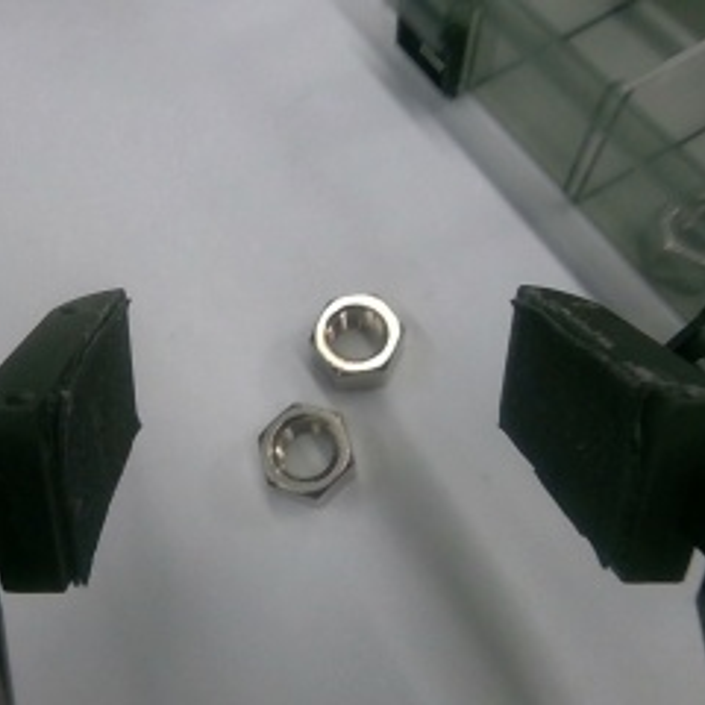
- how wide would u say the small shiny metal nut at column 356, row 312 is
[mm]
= 21
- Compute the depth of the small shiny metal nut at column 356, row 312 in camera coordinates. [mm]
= 161
